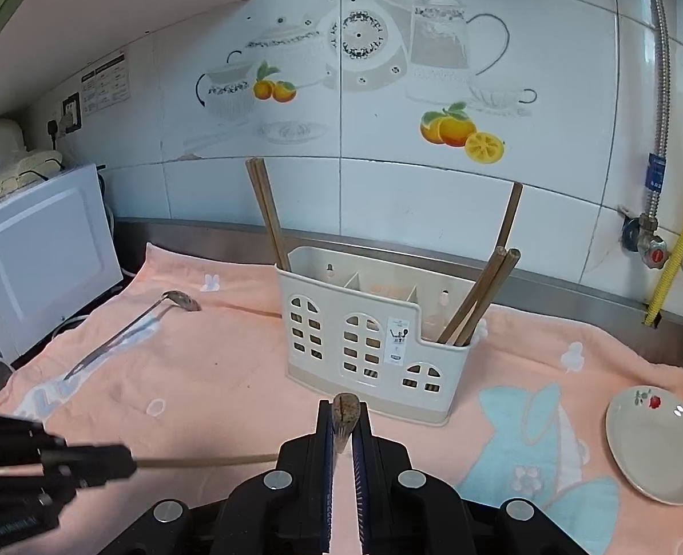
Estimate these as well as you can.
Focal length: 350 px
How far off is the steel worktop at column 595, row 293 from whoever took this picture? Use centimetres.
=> 36.6 cm
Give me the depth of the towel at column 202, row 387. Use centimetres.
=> 38.0 cm
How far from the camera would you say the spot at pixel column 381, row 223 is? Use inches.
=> 18.0 in
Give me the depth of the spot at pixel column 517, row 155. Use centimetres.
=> 35.4 cm
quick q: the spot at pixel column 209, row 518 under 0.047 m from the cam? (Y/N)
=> N
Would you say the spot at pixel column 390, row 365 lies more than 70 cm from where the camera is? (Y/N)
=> N
